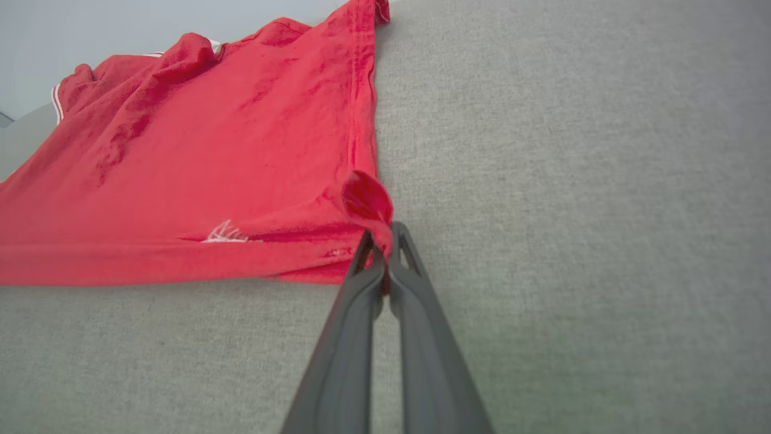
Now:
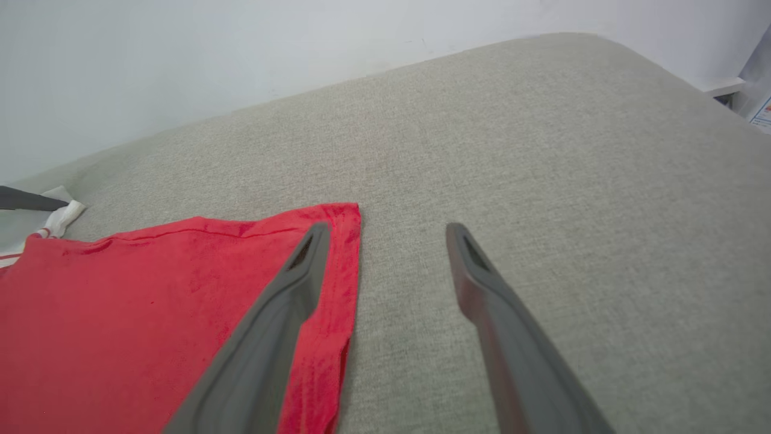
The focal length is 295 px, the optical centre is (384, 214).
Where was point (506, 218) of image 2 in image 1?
[611, 177]
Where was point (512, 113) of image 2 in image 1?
[633, 48]
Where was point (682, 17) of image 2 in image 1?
out of view
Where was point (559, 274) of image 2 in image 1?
[669, 255]
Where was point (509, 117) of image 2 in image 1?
[628, 52]
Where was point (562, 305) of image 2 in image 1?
[667, 292]
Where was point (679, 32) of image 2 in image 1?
out of view
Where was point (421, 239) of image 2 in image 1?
[499, 188]
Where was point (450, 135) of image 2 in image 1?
[547, 67]
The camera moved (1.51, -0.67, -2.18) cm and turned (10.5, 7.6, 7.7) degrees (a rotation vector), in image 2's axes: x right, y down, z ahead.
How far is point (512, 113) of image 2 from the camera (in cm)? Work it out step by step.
Same point in image 1: (633, 48)
Lens distortion: too large to triangulate
Depth ≈ 24.0 cm
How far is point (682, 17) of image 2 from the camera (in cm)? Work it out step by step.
Same point in image 1: out of view, so can't triangulate
Depth ≈ 48.8 cm
